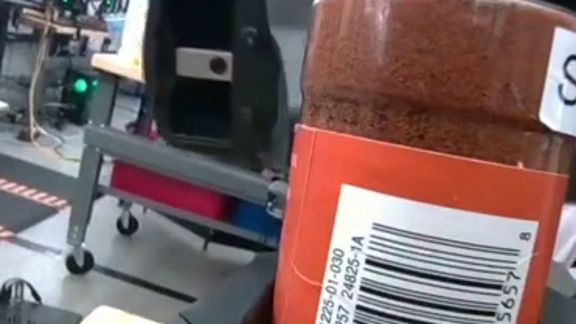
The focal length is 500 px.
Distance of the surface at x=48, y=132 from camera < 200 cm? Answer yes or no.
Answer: no
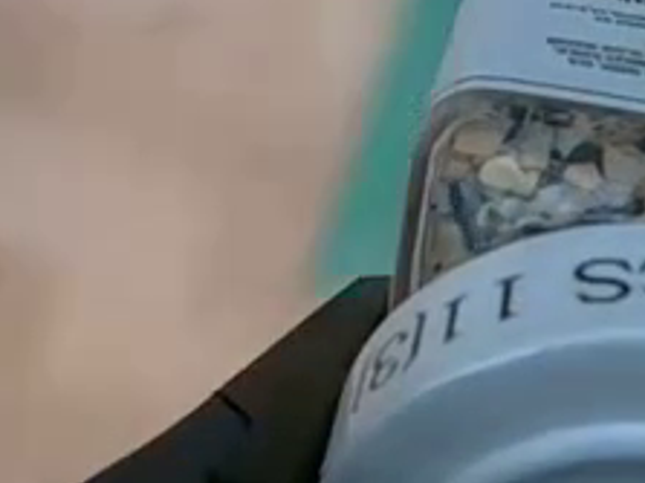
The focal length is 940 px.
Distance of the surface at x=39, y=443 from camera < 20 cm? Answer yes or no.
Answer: no
